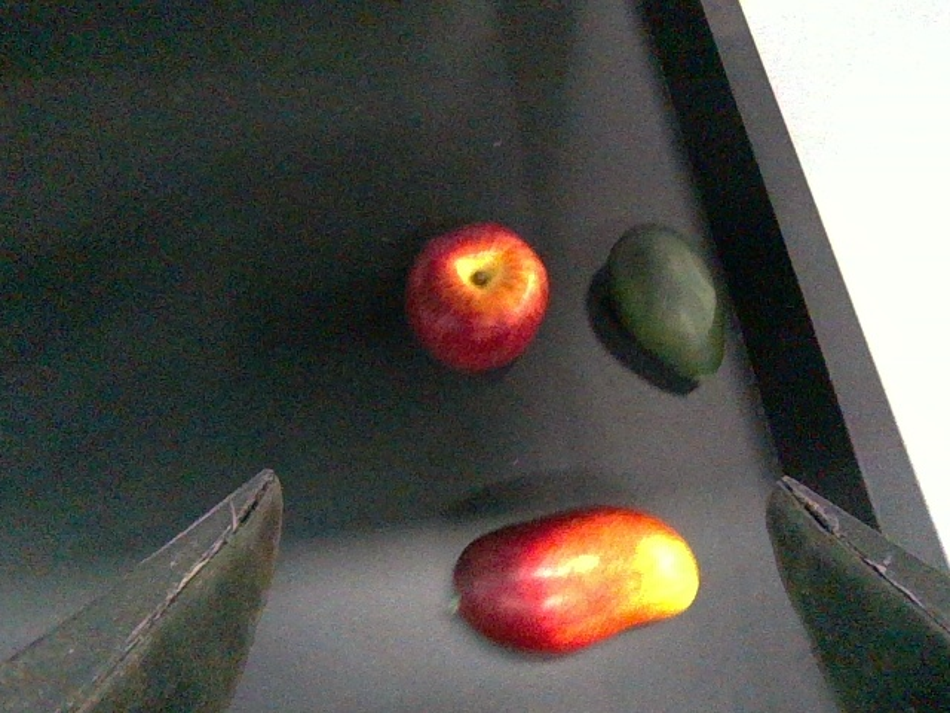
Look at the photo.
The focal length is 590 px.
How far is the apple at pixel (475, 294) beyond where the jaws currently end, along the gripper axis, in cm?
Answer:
21.1
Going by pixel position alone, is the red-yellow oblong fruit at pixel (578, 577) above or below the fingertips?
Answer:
below
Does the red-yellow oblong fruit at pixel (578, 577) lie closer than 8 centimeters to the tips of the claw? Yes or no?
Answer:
no
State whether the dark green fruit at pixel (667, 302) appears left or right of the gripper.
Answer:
right
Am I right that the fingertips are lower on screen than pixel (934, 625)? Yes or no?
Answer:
no
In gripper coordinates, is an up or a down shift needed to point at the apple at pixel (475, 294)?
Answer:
down
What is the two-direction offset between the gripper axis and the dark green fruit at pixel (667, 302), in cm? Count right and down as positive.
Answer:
[10.0, 6.8]
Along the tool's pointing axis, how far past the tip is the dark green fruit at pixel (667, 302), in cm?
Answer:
23.1
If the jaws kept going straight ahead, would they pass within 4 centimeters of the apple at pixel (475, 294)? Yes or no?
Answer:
no
